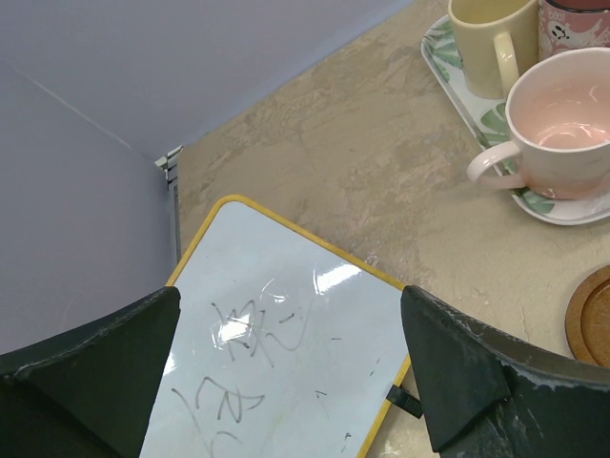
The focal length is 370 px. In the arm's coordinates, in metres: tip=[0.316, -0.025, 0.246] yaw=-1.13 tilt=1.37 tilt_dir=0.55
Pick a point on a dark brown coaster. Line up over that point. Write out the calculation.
Dark brown coaster: at (587, 315)
Spot straight below the gripper: (422, 372)
Gap right in the image ≈ 0.130 m
Gap up in the image ≈ 0.029 m
Image right, in the arm's axes = (cos(yaw), sin(yaw)) = (cos(-1.13), sin(-1.13)) = (0.427, -0.904)
Image up, in the arm's axes = (-sin(yaw), cos(yaw)) = (0.904, 0.427)
Move = gap right · image right + gap up · image up = 0.130 · (0.427, -0.904) + 0.029 · (0.904, 0.427) = (0.082, -0.105) m
Target = tip + move = (0.316, -0.025) + (0.082, -0.105) = (0.398, -0.130) m
Length of the move = √(0.082² + (-0.105)²) = 0.133 m
Already lined up (within 0.02 m)? 0.133 ≥ 0.02, so no
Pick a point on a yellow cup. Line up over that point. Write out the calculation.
Yellow cup: at (494, 31)
Spot straight below the gripper: (422, 372)
Gap right in the image ≈ 0.125 m
Gap up in the image ≈ 0.254 m
Image right, in the arm's axes = (cos(yaw), sin(yaw)) = (cos(-1.13), sin(-1.13)) = (0.427, -0.904)
Image up, in the arm's axes = (-sin(yaw), cos(yaw)) = (0.904, 0.427)
Move = gap right · image right + gap up · image up = 0.125 · (0.427, -0.904) + 0.254 · (0.904, 0.427) = (0.283, -0.005) m
Target = tip + move = (0.316, -0.025) + (0.283, -0.005) = (0.599, -0.030) m
Length of the move = √(0.283² + (-0.005)²) = 0.283 m
Already lined up (within 0.02 m)? 0.283 ≥ 0.02, so no
